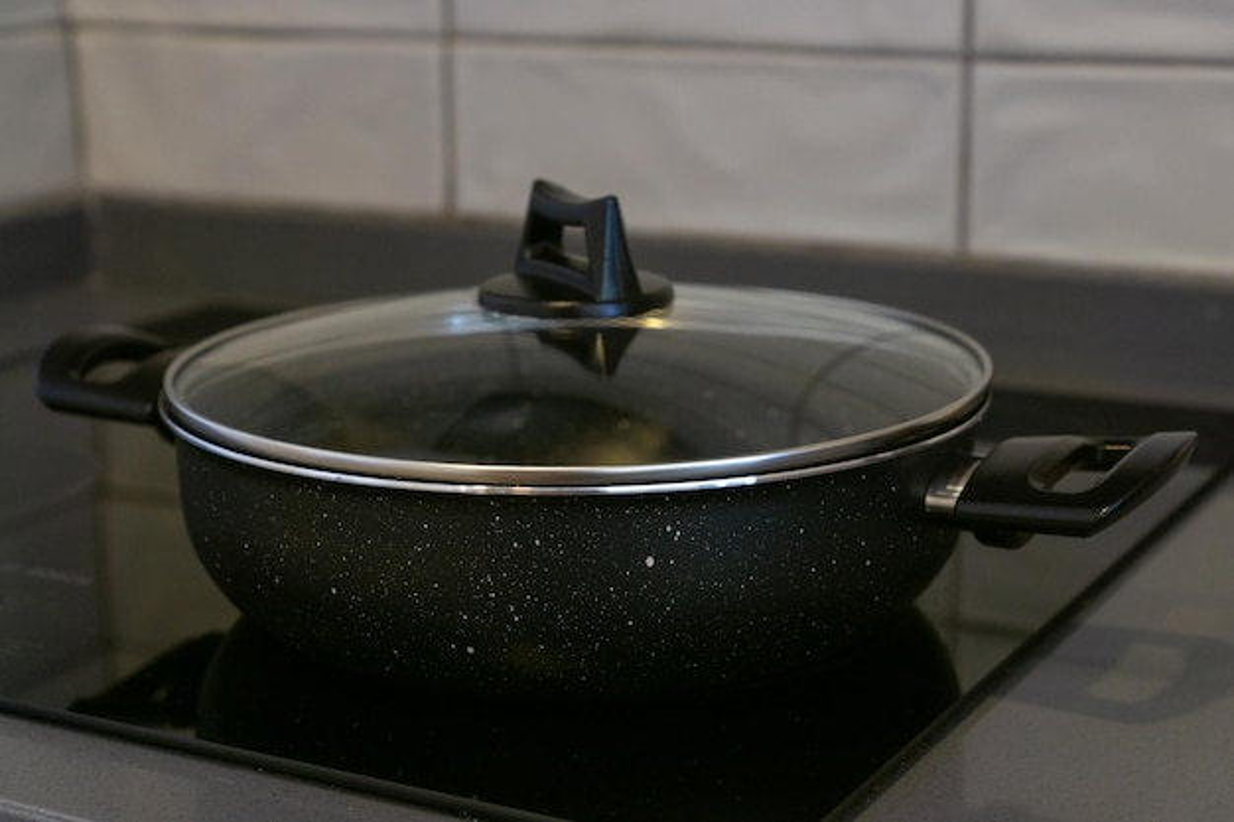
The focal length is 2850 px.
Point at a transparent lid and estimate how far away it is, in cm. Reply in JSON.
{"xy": [578, 391], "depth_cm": 97.3}
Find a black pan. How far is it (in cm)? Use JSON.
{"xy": [592, 468], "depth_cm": 88.6}
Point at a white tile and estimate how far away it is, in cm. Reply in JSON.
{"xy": [716, 140], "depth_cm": 141.6}
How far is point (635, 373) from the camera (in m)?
0.989
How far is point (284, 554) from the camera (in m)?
0.931
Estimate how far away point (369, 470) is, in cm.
90.1
